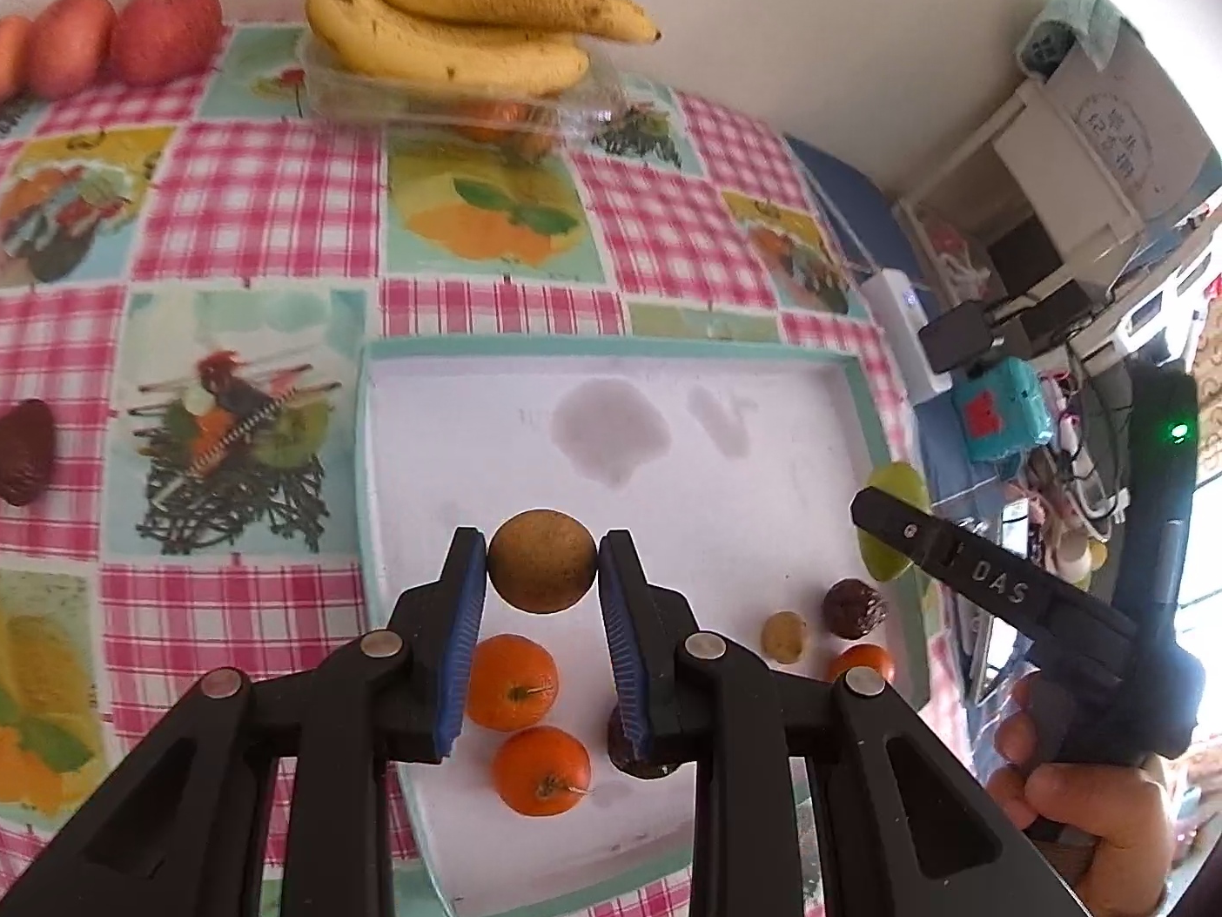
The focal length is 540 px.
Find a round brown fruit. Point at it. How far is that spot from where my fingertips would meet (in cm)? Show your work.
Where the fingertips would meet: pixel (534, 542), depth ≈ 13.1 cm
Round brown fruit: pixel (543, 557), depth ≈ 11.5 cm
Ahead = object depth - fingertip depth = 11.5 - 13.1 = -1.6 cm
Right of the fingertips ≈ 0.2 cm
Down from the fingertips ≈ -0.1 cm
Straight-line distance = sqrt(ahead^2 + right^2 + down^2) = sqrt((-1.6)^2 + 0.2^2 + (-0.1)^2) = 1.6 cm
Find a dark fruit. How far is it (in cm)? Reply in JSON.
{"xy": [853, 609], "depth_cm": 23.0}
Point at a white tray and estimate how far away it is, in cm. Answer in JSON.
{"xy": [741, 518], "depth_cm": 25.7}
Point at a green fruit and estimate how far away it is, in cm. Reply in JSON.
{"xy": [896, 479], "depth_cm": 19.6}
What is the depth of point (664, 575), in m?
0.230
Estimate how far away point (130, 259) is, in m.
0.196
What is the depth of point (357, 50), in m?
0.212
